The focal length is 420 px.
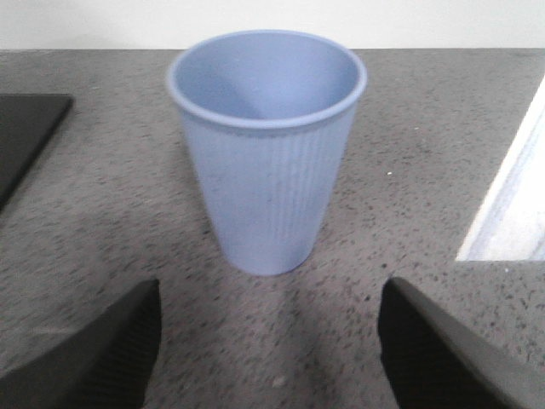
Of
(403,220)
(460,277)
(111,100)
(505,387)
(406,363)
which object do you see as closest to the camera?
(505,387)

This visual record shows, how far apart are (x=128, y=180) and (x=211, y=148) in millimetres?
144

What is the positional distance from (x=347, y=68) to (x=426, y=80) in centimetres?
24.2

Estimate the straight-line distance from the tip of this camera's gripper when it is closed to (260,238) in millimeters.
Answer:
85

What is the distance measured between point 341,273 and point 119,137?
0.202m

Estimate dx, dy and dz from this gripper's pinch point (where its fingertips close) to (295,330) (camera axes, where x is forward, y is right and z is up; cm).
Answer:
(9.0, 0.9, -3.4)

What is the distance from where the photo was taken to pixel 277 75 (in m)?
0.214

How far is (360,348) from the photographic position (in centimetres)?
20.0

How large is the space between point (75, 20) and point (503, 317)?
0.438 metres

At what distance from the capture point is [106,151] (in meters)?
0.313

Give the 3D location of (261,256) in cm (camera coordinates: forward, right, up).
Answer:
(21.4, -0.4, -3.2)

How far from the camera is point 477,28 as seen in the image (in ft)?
1.405

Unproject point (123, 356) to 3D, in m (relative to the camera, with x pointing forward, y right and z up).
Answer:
(0.078, -0.027, -0.030)

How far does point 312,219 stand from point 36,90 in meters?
0.305

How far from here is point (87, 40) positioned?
43.1 centimetres

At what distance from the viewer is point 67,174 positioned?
29.2 centimetres

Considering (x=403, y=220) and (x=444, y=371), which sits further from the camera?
(x=403, y=220)

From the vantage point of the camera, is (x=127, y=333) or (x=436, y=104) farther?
(x=436, y=104)

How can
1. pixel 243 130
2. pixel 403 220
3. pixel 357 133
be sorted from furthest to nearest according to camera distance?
pixel 357 133
pixel 403 220
pixel 243 130

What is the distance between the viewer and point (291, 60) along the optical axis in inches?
8.18

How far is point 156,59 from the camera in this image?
0.420 m

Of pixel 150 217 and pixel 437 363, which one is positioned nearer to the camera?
pixel 437 363

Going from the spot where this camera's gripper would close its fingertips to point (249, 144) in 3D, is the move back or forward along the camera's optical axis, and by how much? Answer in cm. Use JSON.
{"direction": "forward", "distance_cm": 3.8}

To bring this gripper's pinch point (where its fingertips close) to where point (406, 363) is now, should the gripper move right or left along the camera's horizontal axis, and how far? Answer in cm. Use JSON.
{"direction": "right", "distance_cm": 2.5}

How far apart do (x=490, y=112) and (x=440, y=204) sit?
0.442ft

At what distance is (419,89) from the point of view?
1.253 feet

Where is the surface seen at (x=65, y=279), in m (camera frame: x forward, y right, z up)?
(0.227, -0.110, -0.046)
